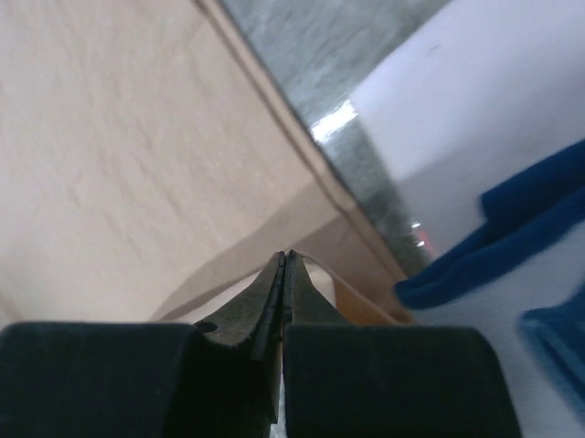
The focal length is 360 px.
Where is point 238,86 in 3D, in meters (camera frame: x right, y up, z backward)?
(-0.034, 0.072, -0.196)

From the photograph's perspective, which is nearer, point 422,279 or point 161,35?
point 422,279

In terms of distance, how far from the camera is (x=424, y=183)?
0.129m

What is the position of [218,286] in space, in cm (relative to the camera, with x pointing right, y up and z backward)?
(-6.1, -5.2, -27.0)

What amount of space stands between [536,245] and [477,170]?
0.038 meters

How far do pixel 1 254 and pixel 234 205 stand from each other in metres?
0.367

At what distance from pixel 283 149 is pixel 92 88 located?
0.493 feet

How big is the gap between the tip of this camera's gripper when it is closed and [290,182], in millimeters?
68

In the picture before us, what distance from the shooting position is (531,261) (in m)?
0.084

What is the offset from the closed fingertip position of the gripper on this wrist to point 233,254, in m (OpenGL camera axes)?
(-0.041, -0.007, -0.100)

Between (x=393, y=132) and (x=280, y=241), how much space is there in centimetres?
11.3

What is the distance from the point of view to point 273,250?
0.232 meters

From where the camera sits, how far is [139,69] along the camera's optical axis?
0.221 m

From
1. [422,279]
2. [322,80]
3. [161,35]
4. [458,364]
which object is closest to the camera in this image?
[458,364]

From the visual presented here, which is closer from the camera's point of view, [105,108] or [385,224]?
[385,224]

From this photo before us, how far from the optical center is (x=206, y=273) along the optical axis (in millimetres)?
270

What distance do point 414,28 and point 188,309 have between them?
0.259 meters

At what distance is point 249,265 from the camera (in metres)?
0.247

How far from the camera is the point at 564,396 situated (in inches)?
3.44

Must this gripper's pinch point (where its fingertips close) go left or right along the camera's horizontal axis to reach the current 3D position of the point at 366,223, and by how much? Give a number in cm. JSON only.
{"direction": "right", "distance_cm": 4.1}

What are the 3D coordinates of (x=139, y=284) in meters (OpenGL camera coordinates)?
(-0.142, -0.059, -0.317)

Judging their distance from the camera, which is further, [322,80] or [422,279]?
[322,80]

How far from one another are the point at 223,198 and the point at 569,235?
0.618 feet

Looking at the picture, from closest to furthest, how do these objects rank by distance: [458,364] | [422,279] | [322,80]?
[458,364] → [422,279] → [322,80]

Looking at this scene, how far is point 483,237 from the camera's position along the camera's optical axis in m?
0.104

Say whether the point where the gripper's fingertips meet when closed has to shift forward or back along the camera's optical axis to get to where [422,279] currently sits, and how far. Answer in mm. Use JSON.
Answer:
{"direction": "back", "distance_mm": 36}

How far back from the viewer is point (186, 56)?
0.202 metres
